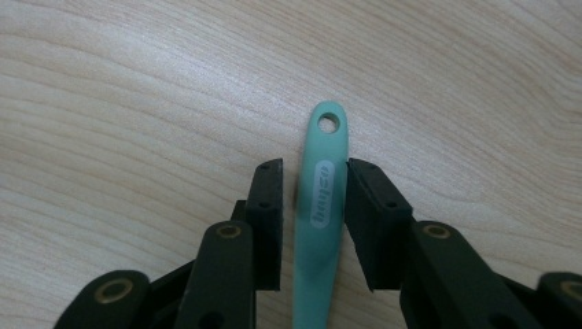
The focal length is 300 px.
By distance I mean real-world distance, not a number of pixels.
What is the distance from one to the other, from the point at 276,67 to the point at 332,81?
23mm

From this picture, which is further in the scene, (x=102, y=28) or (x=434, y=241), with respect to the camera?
(x=102, y=28)

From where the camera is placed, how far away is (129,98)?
11.9cm

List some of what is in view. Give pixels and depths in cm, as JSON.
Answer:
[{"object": "mint-green utensil handle", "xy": [321, 204], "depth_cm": 9.4}]

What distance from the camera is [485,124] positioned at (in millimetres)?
118

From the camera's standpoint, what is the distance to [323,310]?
9.5 centimetres

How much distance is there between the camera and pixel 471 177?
0.118 meters

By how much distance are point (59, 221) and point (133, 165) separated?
0.123 ft

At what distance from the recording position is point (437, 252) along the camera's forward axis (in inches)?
2.41

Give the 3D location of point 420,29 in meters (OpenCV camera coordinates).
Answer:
(0.052, -0.054, 0.118)

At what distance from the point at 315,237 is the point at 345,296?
41 mm

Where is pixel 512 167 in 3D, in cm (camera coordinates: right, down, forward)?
(8.9, 0.2, 11.8)

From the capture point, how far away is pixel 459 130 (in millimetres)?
118

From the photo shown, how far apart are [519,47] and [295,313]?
0.434 feet

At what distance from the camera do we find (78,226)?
119mm

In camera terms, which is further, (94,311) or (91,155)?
(91,155)

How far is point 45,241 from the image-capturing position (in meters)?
0.119
